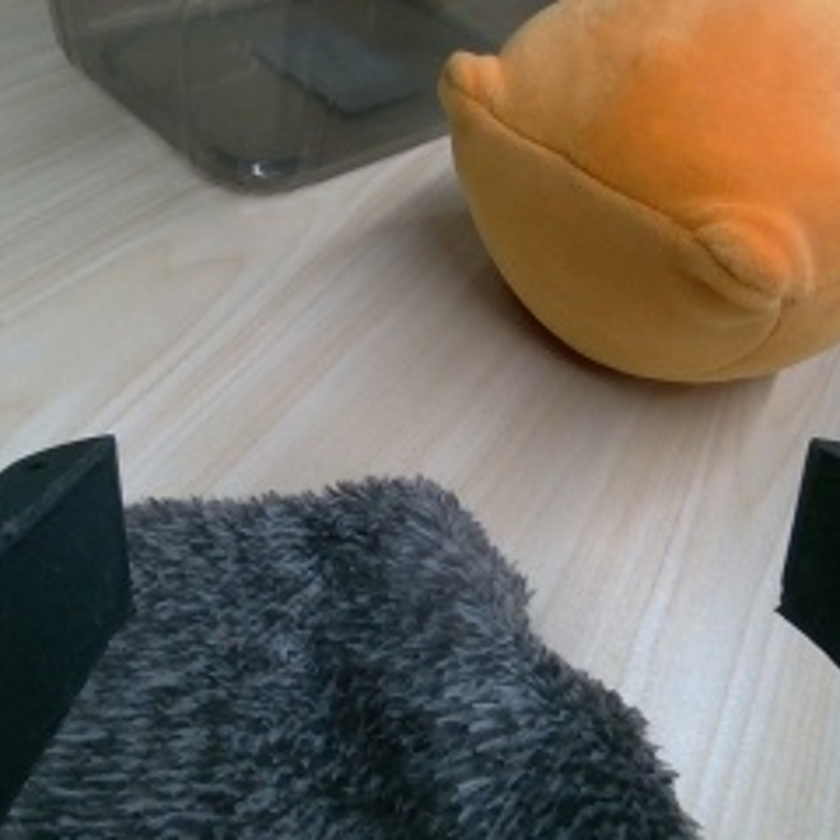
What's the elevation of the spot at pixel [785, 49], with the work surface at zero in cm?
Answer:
9.7 cm
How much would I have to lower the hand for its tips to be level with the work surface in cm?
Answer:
6.9 cm
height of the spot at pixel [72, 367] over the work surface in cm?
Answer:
0.0 cm
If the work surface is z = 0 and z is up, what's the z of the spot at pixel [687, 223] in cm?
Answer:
7.0 cm
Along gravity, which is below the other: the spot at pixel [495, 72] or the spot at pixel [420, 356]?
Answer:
the spot at pixel [420, 356]
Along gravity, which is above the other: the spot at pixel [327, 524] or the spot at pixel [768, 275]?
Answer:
the spot at pixel [768, 275]
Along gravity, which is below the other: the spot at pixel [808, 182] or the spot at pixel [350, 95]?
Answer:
the spot at pixel [350, 95]
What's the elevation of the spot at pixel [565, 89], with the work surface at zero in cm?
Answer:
7.6 cm
